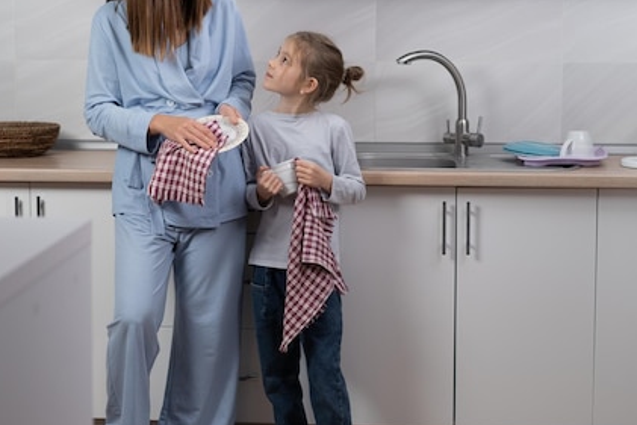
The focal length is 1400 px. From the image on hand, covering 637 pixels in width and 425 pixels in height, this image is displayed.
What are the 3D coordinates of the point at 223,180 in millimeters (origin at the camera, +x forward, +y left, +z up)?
(3294, 224, 75)

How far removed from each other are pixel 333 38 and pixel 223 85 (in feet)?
2.40

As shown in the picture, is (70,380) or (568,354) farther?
(568,354)

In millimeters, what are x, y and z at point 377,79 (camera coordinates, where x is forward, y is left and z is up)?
(3954, -166, 375)

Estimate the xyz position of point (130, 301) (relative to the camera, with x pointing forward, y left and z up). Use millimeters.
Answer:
(3246, 435, -207)

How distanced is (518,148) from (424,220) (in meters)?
0.41

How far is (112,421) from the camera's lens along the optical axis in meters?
3.33

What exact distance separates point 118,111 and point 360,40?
97 cm

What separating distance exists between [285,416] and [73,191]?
78 centimetres

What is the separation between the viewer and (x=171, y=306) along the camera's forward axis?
3.59 meters

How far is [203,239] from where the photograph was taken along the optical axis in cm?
331

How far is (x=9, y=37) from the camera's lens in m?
3.98

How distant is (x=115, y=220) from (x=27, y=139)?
0.55 meters

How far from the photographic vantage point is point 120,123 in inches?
125

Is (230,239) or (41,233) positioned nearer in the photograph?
(41,233)

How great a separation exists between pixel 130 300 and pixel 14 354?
1708 mm

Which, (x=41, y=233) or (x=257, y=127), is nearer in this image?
(x=41, y=233)

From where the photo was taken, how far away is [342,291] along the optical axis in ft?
11.0

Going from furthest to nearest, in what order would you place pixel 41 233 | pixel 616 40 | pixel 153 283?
pixel 616 40
pixel 153 283
pixel 41 233

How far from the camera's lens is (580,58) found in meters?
3.94

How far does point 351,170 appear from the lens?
11.1ft

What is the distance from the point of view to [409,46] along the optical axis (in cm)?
394

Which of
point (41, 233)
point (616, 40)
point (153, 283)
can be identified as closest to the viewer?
point (41, 233)
